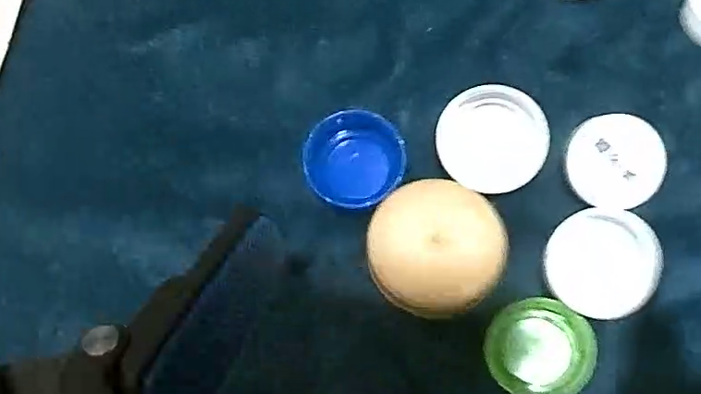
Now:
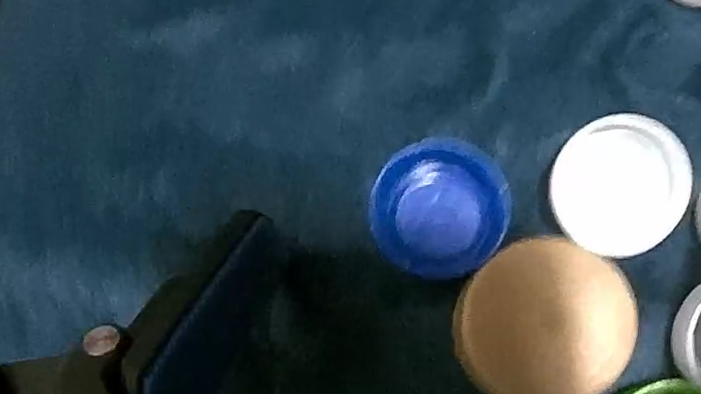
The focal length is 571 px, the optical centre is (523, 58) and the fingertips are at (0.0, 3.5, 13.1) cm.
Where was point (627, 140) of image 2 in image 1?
[498, 105]
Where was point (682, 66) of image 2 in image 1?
[555, 46]
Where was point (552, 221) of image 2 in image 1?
[440, 167]
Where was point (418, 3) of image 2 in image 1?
[343, 9]
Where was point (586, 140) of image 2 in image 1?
[463, 105]
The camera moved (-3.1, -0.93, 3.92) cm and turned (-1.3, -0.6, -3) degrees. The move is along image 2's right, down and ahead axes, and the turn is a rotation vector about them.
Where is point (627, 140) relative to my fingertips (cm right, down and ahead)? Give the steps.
Match in image 1: (498, 105)
Lens distortion: small
Corrected for the turn = (498, 105) rotated by (1.3, 0.6, 3) degrees = (502, 91)
Shift in x = 502 - 627 = -125 px
Pixels from centre = 502 - 523 = -21 px
Depth = (focal length * move right - pixels from centre * move ahead) / shift = (571 * (-3.1) - (-21) * 3.92) / (-125) = (-1770.1 - (-82.32)) / (-125) = -1687.78 / (-125) = 13.5 cm
Right of the camera = (x - centre x) * depth / focal length = (627 - 523) * 13.5 / 571 = 2.5 cm
Down from the camera = (y - centre y) * depth / focal length = (140 - 58) * 13.5 / 571 = 1.9 cm
From the fingertips = (right, down, depth) - fingertips = (2.5, 1.9, 13.5) - (0.0, 3.5, 13.1) = (2.5, -1.6, 0.4) cm
Would closing now pinch that exact spot? maybe
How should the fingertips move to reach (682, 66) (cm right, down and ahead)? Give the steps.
Match in image 1: (555, 46)
Lens distortion: small
Corrected for the turn = (555, 46) rotated by (1.3, 0.6, 3) degrees = (562, 35)
Shift in x = 562 - 682 = -120 px
Pixels from centre = 562 - 523 = 39 px
Depth = (focal length * move right - pixels from centre * move ahead) / shift = (571 * (-3.1) - 39 * 3.92) / (-120) = (-1770.1 - 152.88) / (-120) = -1922.98 / (-120) = 16.0 cm
Right of the camera = (x - centre x) * depth / focal length = (682 - 523) * 16.0 / 571 = 4.5 cm
Down from the camera = (y - centre y) * depth / focal length = (66 - 58) * 16.0 / 571 = 0.2 cm
From the fingertips = (right, down, depth) - fingertips = (4.5, 0.2, 16.0) - (0.0, 3.5, 13.1) = (4.5, -3.3, 2.9) cm
Would closing now pinch that exact spot? no
